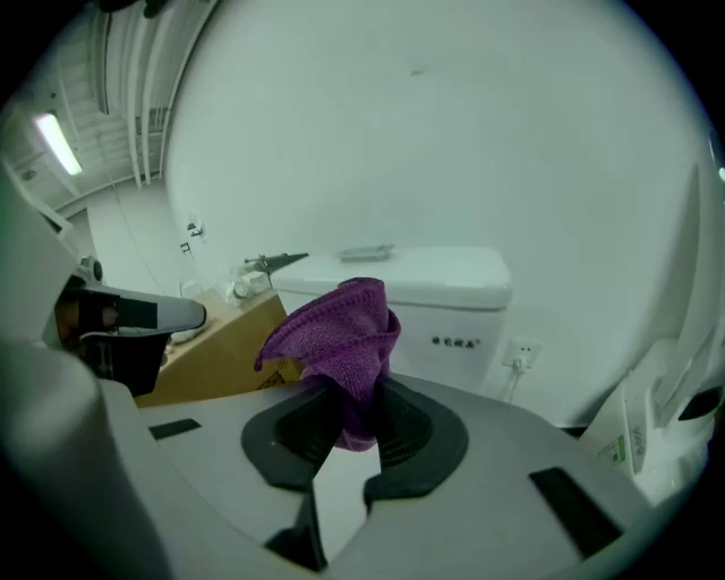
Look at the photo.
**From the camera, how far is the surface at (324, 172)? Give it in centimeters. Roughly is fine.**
39 cm

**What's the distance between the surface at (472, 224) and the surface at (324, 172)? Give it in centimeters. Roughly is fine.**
37 cm

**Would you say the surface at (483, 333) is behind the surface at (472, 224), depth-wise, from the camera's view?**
Nope

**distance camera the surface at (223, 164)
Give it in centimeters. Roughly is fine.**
59 cm

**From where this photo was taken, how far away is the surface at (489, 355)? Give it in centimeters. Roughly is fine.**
16 cm

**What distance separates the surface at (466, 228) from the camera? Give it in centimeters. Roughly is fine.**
29 cm

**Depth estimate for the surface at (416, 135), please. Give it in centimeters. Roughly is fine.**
26 cm

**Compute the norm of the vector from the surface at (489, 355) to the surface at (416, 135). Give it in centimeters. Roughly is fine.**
38 cm

